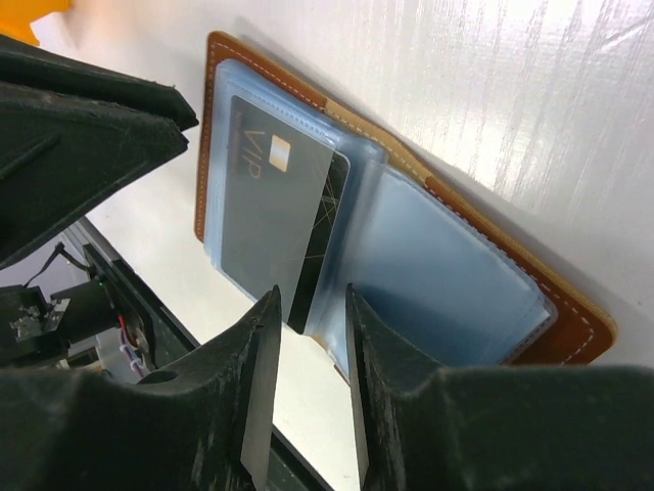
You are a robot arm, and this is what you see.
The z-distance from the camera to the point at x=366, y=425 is three inches.
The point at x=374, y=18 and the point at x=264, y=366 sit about four inches from each other.
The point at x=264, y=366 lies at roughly four inches from the camera.
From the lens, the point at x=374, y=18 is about four inches away.
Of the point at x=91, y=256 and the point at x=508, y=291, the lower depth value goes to the point at x=508, y=291.
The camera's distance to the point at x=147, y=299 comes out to sixteen inches.
